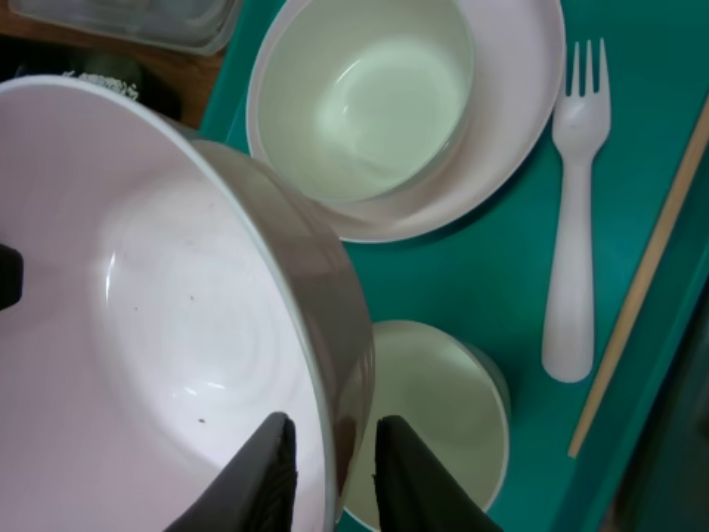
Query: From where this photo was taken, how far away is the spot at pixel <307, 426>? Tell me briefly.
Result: 119 millimetres.
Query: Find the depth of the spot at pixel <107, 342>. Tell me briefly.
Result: About 142 millimetres.
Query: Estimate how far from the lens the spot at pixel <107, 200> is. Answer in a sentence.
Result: The camera is 126 millimetres from the spot at pixel <107, 200>.
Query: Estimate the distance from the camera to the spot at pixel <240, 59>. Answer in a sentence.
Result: I'd estimate 331 millimetres.
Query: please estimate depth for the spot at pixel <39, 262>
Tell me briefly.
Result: 128 millimetres or so.
